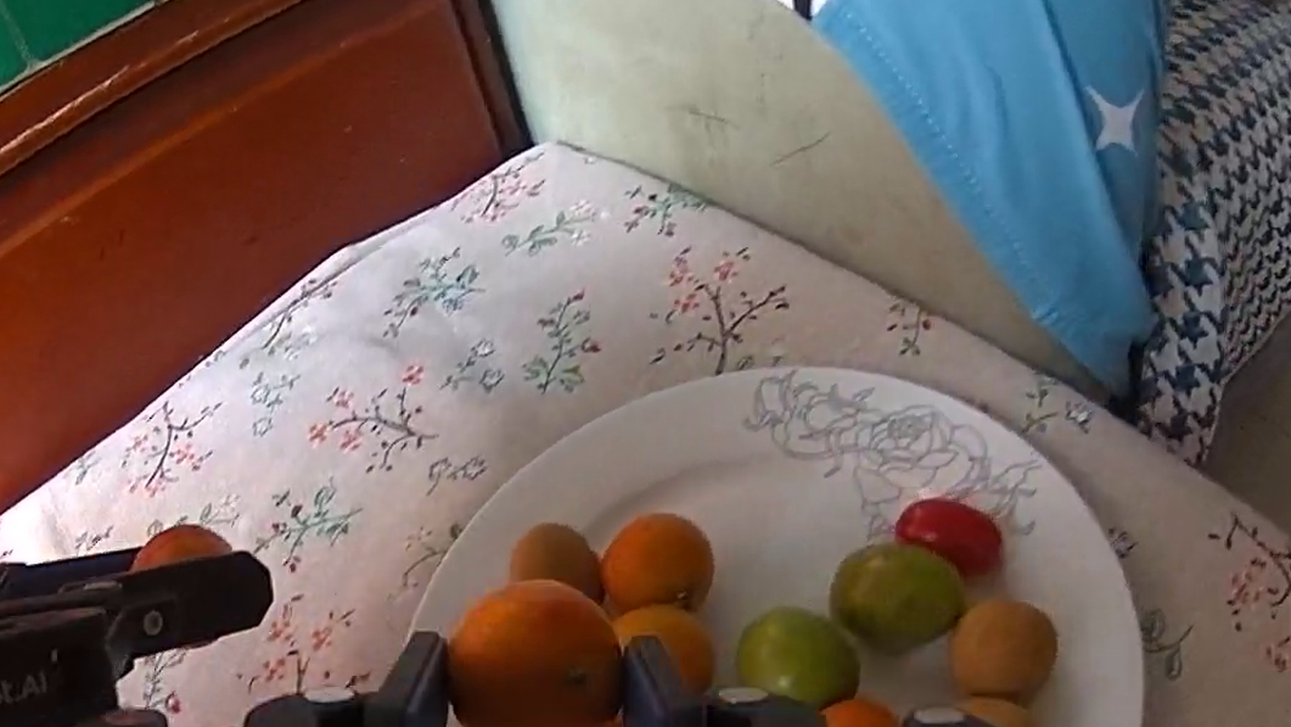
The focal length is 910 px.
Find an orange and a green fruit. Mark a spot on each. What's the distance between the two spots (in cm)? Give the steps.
Orange: at (655, 560), depth ≈ 23.7 cm
Green fruit: at (892, 593), depth ≈ 21.1 cm
Difference across the image ≈ 5.7 cm
Depth difference = 23.7 − 21.1 = 2.6 cm
Distance = √(difference across the image² + depth difference²) = √(5.7² + 2.6²) = 6.3 cm
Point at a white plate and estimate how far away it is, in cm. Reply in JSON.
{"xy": [790, 467], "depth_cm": 27.2}
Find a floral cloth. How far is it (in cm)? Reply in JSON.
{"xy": [344, 440], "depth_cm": 35.8}
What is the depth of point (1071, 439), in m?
0.244
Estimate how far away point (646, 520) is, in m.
0.245
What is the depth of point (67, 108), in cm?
32.2
